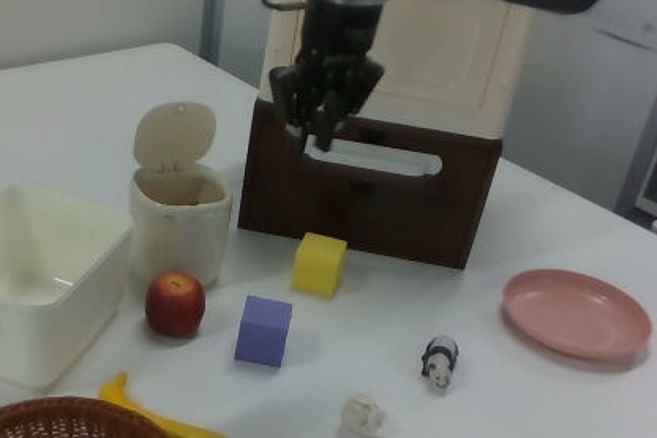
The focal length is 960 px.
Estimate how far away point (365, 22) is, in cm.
93.5
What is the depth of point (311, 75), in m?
0.979
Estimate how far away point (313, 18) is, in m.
0.947
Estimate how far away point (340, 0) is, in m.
0.928
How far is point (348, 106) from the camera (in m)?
1.039
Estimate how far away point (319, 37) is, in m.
0.949
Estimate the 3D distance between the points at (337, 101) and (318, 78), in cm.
4.7
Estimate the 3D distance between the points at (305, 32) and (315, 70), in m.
0.039
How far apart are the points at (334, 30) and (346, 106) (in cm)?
11.1
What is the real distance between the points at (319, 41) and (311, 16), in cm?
2.6
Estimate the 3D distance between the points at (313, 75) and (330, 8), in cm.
7.4
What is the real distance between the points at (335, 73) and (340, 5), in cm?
7.3
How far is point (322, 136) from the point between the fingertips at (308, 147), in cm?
2.0
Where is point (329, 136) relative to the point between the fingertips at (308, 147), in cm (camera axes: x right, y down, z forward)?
2.1, -1.1, -1.0
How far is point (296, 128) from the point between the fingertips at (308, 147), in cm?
4.2
